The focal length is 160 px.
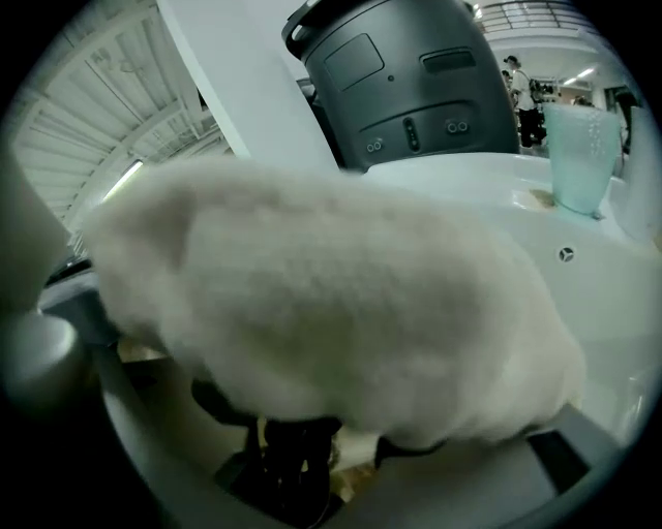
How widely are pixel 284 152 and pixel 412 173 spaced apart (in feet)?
1.13

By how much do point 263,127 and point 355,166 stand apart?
311mm

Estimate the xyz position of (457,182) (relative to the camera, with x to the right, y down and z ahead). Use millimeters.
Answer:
(165, -104, 157)

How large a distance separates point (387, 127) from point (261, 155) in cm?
34.6

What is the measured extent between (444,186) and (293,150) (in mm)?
404

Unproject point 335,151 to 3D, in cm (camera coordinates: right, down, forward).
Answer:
(1.8, -40.1, 49.5)

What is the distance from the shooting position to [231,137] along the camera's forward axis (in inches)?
14.19

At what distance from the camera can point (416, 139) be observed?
0.31 metres

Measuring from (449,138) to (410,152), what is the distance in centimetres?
10.8

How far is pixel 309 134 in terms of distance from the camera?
1.289ft

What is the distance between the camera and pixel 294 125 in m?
0.36

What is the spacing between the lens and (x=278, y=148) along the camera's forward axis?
1.196ft

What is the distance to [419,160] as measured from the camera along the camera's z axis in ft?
0.75

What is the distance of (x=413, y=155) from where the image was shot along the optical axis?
34.4 cm

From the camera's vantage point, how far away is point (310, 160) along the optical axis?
0.42m

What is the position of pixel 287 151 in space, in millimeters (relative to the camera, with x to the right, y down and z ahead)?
(-123, -314, 379)

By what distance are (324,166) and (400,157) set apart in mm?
232

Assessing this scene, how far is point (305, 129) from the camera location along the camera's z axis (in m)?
0.38
